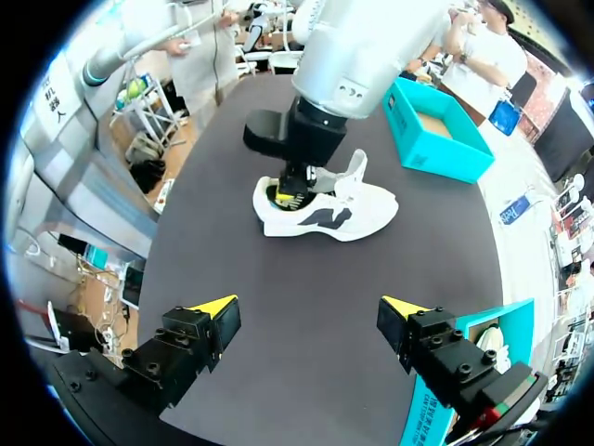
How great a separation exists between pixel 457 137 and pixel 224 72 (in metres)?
1.187

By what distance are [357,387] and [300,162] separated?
1.323ft

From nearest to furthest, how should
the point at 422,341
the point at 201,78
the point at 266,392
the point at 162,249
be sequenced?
the point at 422,341 → the point at 266,392 → the point at 162,249 → the point at 201,78

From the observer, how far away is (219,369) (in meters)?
0.279

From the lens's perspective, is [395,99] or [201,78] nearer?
[395,99]

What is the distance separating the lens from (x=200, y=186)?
0.448m

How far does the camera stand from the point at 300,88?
15.3cm

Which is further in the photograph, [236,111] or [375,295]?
[236,111]

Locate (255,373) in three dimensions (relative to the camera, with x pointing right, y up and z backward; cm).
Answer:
(-10.2, -27.3, -28.2)

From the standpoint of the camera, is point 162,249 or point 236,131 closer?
point 162,249

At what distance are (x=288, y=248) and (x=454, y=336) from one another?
1.141ft

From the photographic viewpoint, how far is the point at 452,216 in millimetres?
428

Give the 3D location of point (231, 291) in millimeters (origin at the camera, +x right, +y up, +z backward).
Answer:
(-154, -123, -347)

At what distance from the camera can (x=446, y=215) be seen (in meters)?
0.429

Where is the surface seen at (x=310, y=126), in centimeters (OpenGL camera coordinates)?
(0.0, 10.8, -18.8)

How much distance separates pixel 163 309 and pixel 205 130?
57.1cm

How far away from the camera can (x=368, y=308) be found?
34.2 cm

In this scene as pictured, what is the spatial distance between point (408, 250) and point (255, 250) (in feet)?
1.074

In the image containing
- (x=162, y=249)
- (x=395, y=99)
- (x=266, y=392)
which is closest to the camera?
(x=266, y=392)

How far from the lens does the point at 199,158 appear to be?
490 mm

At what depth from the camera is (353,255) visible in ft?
1.262

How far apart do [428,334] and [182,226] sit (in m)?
0.495

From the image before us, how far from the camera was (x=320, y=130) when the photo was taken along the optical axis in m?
0.193
